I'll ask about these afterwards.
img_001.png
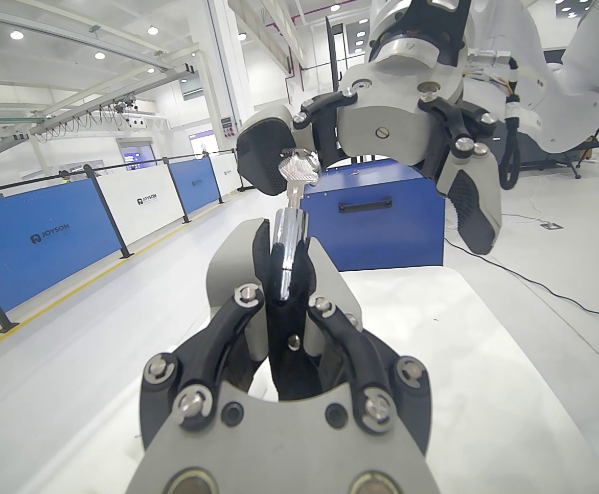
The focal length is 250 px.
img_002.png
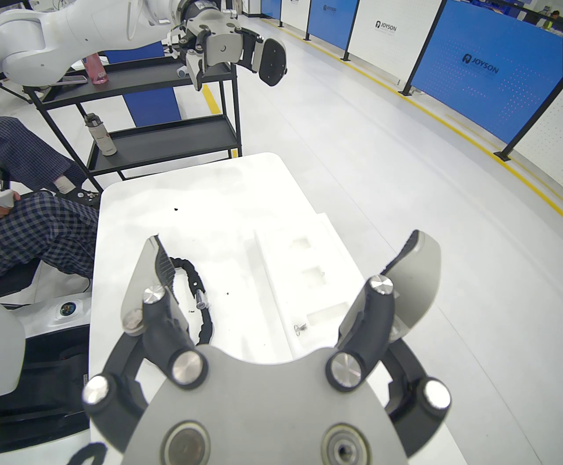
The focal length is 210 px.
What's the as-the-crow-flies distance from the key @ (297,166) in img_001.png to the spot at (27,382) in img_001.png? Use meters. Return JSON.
{"estimate_m": 2.11}
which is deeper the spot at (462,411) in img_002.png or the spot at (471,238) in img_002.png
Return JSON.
{"estimate": "spot at (471,238) in img_002.png"}
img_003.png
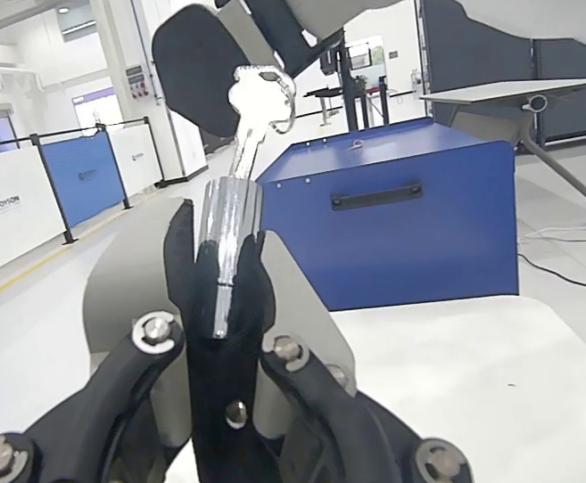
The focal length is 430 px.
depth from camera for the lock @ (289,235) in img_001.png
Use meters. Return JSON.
{"estimate_m": 0.12}
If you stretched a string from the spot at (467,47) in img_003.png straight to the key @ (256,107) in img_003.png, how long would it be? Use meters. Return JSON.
{"estimate_m": 4.25}
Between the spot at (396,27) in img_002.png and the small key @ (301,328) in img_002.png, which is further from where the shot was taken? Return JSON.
{"estimate": "spot at (396,27) in img_002.png"}
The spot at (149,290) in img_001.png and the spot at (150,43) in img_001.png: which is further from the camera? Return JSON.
{"estimate": "spot at (150,43) in img_001.png"}
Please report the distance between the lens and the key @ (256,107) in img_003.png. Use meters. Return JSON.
{"estimate_m": 0.14}
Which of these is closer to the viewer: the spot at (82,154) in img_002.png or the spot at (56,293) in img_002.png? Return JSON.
{"estimate": "spot at (56,293) in img_002.png"}
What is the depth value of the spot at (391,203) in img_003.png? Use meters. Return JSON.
{"estimate_m": 0.72}
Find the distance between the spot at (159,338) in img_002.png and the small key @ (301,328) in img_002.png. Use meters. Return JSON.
{"estimate_m": 0.39}
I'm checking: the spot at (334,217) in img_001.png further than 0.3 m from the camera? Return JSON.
{"estimate": true}
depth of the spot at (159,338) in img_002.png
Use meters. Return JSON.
{"estimate_m": 0.07}
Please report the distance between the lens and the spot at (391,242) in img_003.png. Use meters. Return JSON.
{"estimate_m": 0.74}
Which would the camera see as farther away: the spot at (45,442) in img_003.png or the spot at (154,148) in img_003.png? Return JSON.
{"estimate": "spot at (154,148) in img_003.png"}
